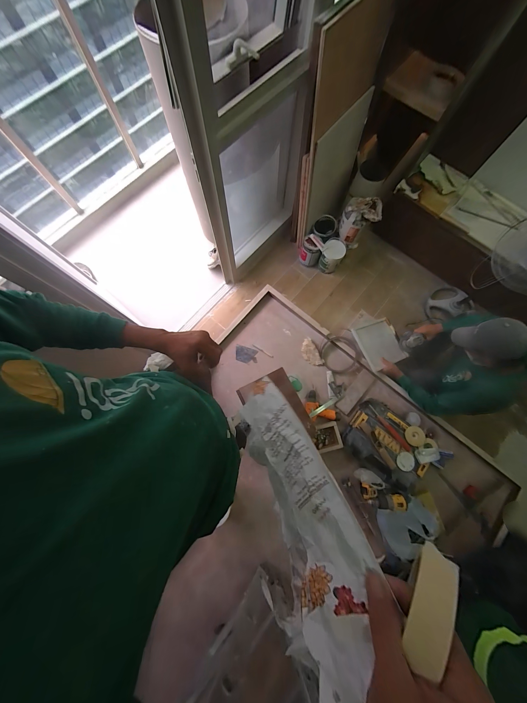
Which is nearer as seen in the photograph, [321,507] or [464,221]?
[321,507]

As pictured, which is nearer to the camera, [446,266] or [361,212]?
[361,212]

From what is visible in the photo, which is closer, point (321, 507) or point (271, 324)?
point (321, 507)

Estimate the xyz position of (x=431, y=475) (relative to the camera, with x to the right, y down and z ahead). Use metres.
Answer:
(0.965, 0.709, 1.359)

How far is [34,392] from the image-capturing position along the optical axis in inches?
8.45

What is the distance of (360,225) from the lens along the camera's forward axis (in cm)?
178.3

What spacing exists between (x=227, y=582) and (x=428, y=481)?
120.4 cm

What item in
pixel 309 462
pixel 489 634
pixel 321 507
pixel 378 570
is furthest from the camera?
pixel 489 634

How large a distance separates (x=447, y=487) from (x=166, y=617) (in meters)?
1.597

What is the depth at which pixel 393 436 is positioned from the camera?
1.281 meters

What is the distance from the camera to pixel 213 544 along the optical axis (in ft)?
4.204

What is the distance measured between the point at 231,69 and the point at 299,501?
163.1cm

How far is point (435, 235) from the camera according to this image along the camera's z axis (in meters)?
1.866

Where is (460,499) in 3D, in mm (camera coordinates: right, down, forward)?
(1086, 815, 1309)

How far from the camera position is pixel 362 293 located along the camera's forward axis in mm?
1980

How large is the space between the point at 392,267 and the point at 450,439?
4.986 ft

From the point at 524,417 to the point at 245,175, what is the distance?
104.48 inches

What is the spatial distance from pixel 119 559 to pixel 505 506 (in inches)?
71.77

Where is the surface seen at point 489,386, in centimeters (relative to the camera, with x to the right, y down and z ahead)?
(105.2, 16.3, 110.3)

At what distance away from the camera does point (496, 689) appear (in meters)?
0.833

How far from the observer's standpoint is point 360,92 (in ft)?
4.537

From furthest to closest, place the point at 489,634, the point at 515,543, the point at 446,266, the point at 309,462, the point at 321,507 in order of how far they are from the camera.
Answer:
the point at 446,266
the point at 515,543
the point at 489,634
the point at 309,462
the point at 321,507

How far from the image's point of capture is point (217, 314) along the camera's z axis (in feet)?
6.565
